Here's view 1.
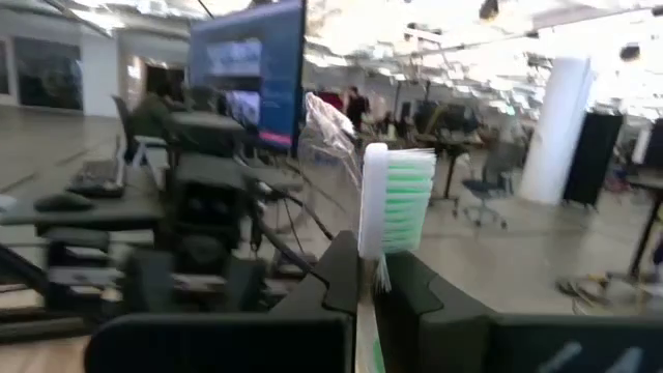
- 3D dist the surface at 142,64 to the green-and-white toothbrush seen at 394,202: 576 cm
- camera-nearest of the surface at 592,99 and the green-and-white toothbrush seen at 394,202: The green-and-white toothbrush seen at 394,202
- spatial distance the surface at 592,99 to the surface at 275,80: 595 cm
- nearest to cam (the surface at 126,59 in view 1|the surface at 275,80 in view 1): The surface at 275,80 in view 1
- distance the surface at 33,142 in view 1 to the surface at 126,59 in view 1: 162 cm
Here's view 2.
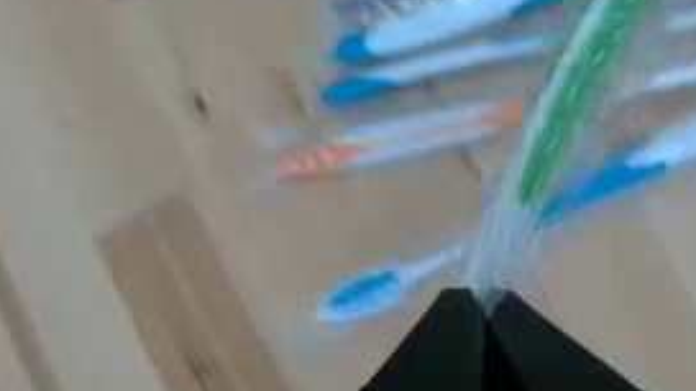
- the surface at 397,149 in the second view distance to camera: 29 cm
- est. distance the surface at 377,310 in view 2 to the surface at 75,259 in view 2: 11 cm
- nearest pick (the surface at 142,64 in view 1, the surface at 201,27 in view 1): The surface at 201,27 in view 1
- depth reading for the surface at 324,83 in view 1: 557 cm
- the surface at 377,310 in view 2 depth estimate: 29 cm
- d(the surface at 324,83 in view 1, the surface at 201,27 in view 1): 454 cm
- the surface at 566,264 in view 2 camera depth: 28 cm
